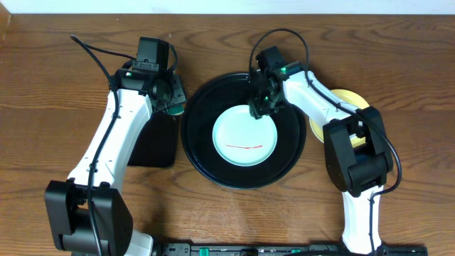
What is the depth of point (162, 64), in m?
0.636
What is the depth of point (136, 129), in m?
0.527
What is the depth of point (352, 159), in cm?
52.2
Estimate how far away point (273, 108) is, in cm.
84.8
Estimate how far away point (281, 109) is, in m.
0.873
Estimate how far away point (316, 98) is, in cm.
59.6
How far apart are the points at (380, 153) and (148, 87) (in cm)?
40.0
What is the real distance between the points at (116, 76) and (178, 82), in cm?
19.5
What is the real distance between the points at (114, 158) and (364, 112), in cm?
39.5
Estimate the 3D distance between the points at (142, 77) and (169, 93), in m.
0.147
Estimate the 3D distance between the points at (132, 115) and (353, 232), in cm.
47.6
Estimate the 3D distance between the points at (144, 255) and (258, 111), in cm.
43.7
